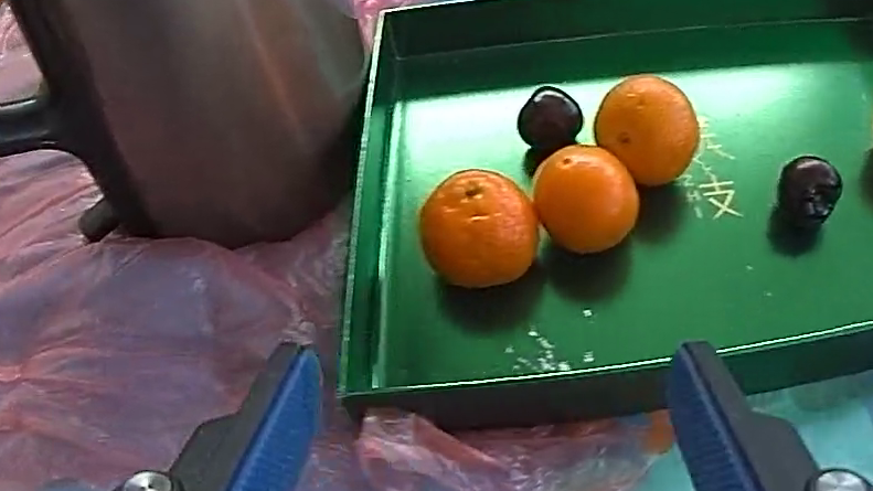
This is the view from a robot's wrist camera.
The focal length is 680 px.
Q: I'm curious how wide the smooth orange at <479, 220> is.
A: Looks like 4.3 centimeters.
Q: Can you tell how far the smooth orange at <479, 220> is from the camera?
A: Its depth is about 24.0 centimeters.
